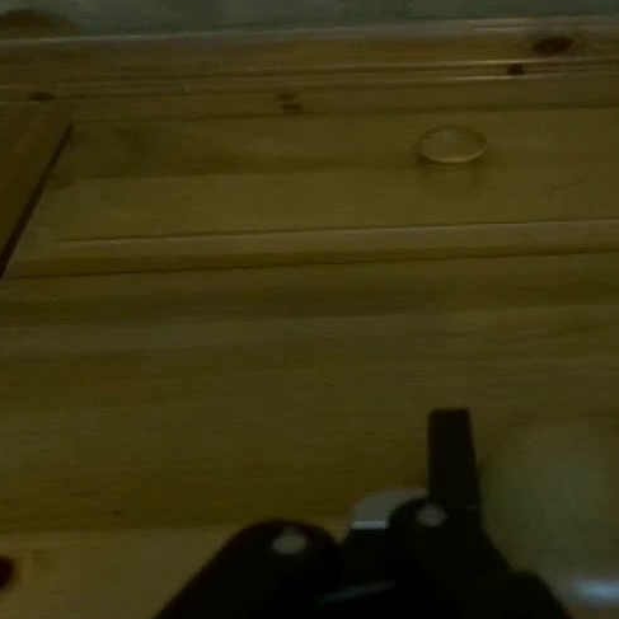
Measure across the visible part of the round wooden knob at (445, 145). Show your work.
Physical size ≈ 4.5 cm
Opposite edges: (416, 145), (484, 145)
Size in the image = 484 - 416 = 68 px
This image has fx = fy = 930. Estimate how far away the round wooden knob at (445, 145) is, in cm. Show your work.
Distance from the camera = focal length * physical size / size in the image = 930 * 4.5 / 68 = 61.5 cm
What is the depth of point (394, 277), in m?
0.51
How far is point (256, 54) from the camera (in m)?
0.69
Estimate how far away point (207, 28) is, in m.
0.75
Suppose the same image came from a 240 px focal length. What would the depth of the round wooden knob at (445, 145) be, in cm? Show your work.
Distance from the camera = focal length * physical size / size in the image = 240 * 4.5 / 68 = 15.9 cm
